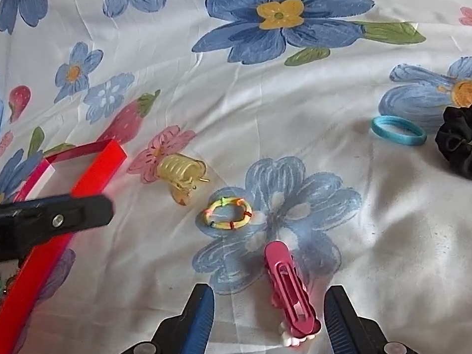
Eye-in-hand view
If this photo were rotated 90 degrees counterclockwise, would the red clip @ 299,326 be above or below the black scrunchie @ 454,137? below
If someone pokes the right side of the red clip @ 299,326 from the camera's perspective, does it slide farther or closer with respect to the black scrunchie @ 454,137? farther
